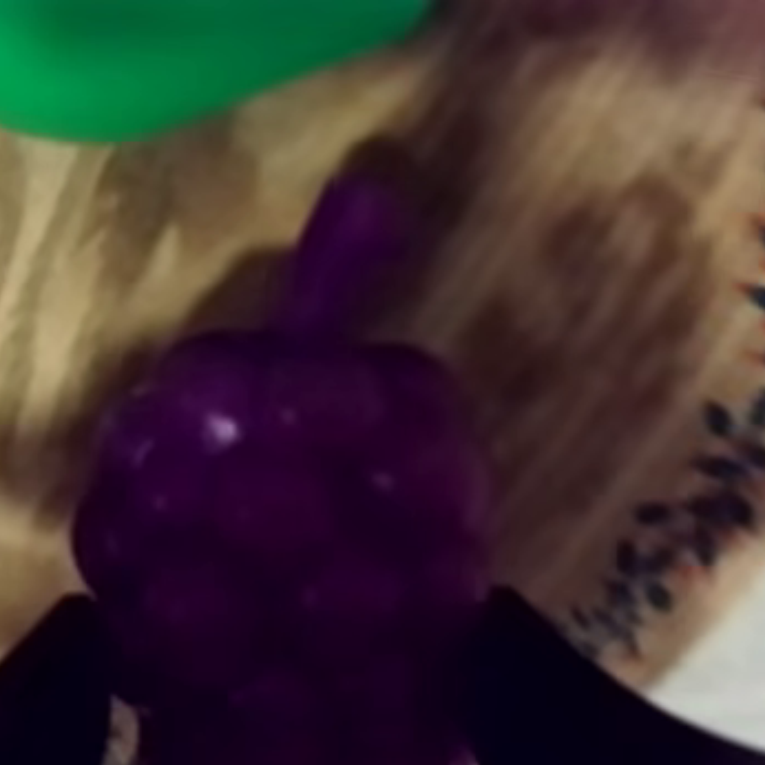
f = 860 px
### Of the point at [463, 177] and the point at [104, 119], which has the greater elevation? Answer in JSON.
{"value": "point at [104, 119]"}

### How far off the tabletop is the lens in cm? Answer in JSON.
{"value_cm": 15.4}

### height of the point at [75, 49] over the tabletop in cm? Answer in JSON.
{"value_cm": 4.2}

